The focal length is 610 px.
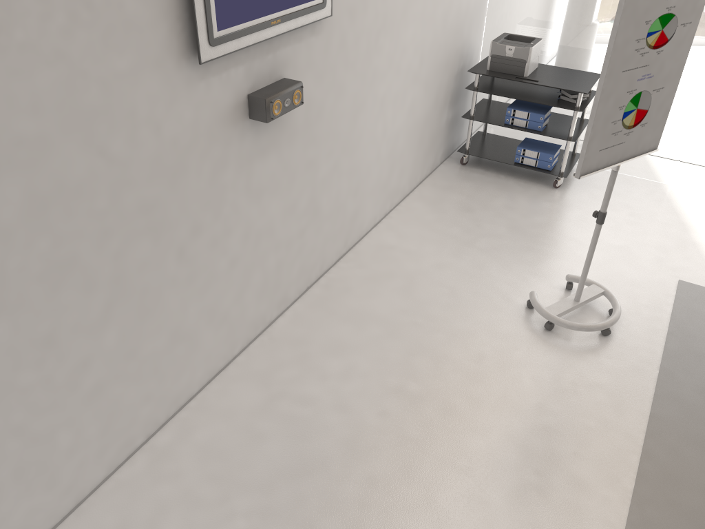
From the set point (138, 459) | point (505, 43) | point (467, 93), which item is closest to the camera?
point (138, 459)

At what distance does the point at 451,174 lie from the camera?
541 cm

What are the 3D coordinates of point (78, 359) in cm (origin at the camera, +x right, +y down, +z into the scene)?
(-108, 38, 241)

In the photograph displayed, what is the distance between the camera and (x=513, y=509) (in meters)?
2.69

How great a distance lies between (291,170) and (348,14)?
3.06ft

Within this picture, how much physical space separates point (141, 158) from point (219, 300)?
980 millimetres

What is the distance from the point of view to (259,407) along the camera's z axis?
3144 mm

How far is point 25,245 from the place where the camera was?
6.72ft

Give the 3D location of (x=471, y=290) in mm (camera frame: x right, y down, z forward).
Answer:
(780, 170, 4011)

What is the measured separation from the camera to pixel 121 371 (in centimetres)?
265

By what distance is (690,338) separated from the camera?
12.0 ft

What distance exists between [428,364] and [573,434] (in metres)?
0.83

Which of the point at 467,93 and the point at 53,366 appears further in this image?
the point at 467,93

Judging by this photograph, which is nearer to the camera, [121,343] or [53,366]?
[53,366]

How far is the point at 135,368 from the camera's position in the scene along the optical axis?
2.73 meters

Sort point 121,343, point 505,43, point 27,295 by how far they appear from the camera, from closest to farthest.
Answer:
point 27,295 → point 121,343 → point 505,43

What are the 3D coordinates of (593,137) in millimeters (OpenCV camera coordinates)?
(1173, -619, 2976)

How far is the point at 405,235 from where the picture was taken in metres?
4.55

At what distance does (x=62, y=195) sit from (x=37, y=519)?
135cm

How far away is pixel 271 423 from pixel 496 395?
119 centimetres

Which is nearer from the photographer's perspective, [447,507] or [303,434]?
[447,507]

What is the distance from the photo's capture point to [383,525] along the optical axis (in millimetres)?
2615

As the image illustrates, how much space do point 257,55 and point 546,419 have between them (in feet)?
7.49
